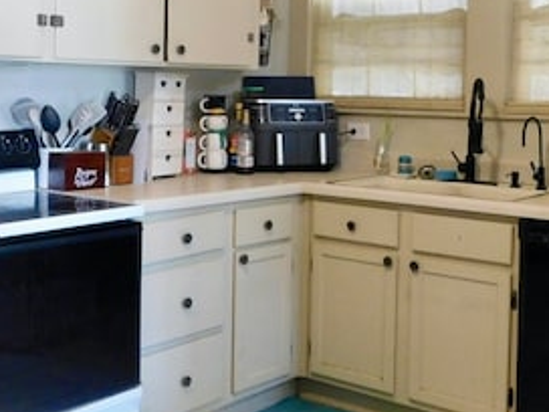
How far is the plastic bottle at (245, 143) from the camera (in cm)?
355.1
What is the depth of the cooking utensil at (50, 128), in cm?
300.4
